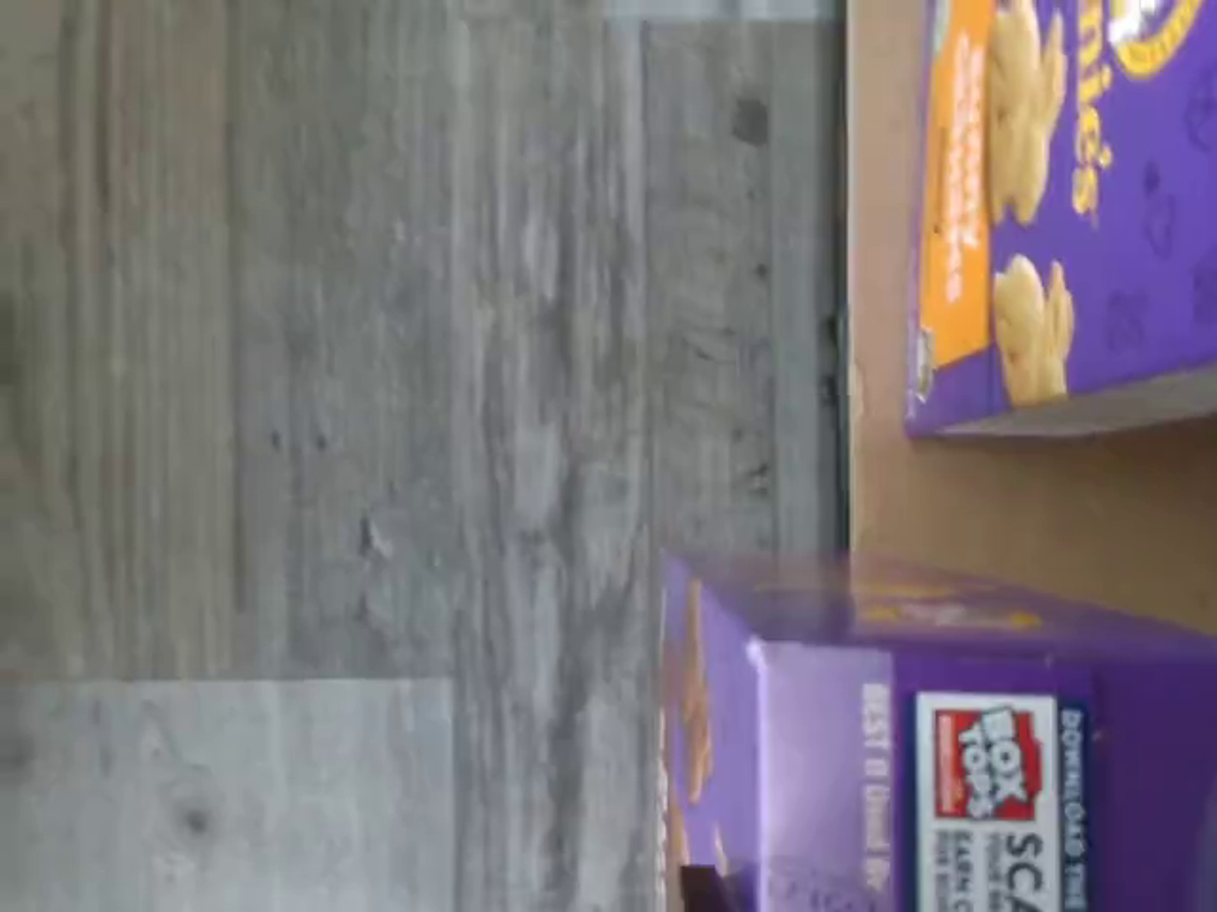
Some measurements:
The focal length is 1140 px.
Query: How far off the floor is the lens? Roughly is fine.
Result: around 433 mm
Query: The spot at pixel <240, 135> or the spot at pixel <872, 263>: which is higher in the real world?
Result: the spot at pixel <872, 263>
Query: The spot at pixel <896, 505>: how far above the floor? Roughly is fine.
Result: around 68 mm
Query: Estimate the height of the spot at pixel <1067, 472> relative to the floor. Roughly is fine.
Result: around 70 mm
